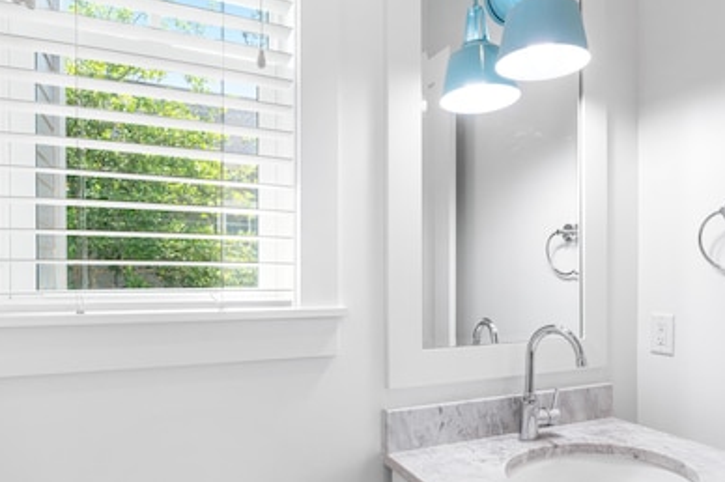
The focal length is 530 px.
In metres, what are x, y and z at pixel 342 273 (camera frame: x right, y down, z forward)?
(-0.04, 0.08, 1.20)

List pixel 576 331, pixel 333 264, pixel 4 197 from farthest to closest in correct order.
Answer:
pixel 576 331, pixel 333 264, pixel 4 197

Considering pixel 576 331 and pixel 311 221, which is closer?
pixel 311 221

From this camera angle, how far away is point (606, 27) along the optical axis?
1.53 meters

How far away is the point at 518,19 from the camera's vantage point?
1.06 m

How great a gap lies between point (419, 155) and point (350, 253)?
0.95 ft

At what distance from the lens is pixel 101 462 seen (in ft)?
3.33

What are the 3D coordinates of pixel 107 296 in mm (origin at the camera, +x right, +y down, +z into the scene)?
(-499, 113, 1093)

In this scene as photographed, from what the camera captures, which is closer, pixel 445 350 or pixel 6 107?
pixel 6 107

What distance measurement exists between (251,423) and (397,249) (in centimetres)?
50

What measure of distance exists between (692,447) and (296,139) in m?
1.15

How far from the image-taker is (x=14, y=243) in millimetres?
1078

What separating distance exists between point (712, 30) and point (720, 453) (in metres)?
1.06

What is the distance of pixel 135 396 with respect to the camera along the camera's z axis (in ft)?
3.42

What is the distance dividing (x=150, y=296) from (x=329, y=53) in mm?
645

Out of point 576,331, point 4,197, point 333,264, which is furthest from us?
point 576,331

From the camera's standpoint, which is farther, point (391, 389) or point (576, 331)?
point (576, 331)

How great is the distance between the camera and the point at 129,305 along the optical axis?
3.64 feet

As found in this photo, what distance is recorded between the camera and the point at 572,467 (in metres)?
1.19

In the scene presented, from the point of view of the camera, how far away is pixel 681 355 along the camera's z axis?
138 centimetres

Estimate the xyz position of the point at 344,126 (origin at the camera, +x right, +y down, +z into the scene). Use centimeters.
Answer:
(-3, -26, 123)

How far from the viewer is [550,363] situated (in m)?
1.39

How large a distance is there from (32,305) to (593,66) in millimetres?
1487
